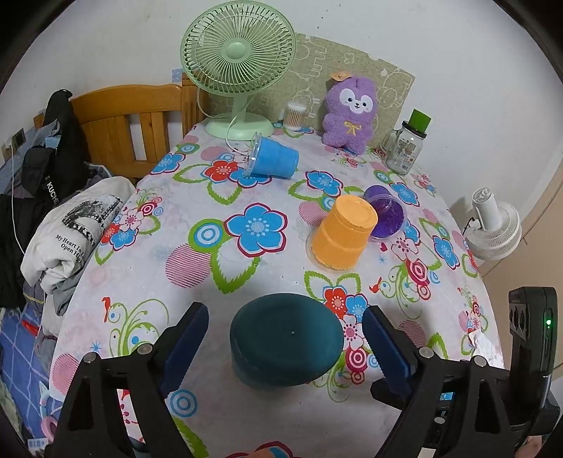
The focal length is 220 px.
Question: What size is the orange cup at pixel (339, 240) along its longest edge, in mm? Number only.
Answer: 92

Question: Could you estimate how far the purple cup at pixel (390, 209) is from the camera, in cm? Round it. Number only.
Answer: 31

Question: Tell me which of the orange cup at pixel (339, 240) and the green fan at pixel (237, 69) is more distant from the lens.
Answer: green fan

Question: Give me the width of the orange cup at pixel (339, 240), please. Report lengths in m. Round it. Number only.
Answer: 0.06

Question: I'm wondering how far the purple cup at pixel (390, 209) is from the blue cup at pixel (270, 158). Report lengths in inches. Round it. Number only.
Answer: 8

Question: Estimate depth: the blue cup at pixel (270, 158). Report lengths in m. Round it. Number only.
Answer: 0.33

